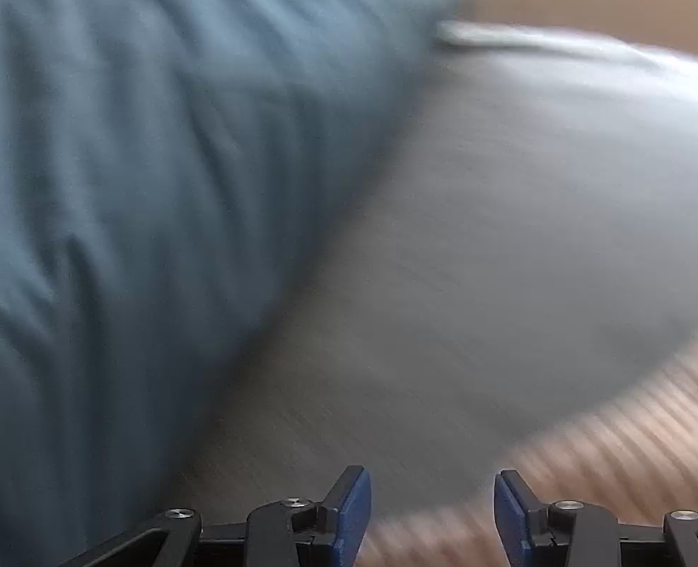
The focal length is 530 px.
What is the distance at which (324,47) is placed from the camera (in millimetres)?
336

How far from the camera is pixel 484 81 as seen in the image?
0.596 m

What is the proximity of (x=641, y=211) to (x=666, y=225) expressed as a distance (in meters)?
0.024

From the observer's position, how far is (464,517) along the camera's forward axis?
0.718 ft

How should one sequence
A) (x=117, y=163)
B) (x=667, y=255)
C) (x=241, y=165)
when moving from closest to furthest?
(x=117, y=163) < (x=241, y=165) < (x=667, y=255)

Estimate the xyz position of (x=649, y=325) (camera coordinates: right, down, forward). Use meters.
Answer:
(0.186, 0.022, 0.291)

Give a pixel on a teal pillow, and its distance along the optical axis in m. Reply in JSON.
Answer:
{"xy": [76, 175], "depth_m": 0.173}

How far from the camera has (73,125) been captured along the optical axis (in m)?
0.180

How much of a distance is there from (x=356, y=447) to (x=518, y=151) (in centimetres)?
32.6

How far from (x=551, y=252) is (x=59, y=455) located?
1.049 ft

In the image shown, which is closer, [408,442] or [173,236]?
[173,236]

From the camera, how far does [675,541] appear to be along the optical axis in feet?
0.234

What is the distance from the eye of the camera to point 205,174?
218mm

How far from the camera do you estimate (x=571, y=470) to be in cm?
22.1

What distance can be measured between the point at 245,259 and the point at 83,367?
94 mm

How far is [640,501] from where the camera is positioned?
20.0 centimetres

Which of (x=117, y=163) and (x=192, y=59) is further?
(x=192, y=59)

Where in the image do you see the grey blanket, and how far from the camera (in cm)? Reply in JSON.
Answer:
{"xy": [537, 246], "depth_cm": 35.6}

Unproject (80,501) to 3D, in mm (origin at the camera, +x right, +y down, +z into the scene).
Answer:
(-92, 67, 149)
